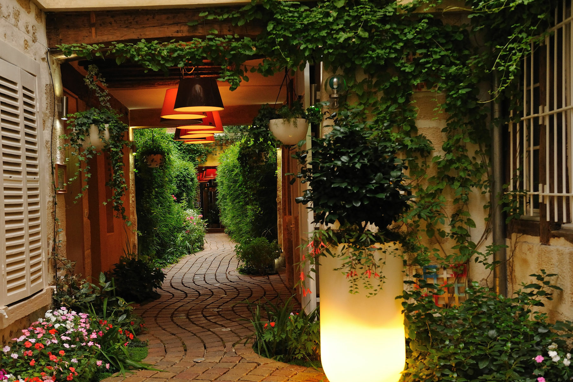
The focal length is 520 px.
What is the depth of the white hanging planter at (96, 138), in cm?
535.5
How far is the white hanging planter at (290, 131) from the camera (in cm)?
512.1
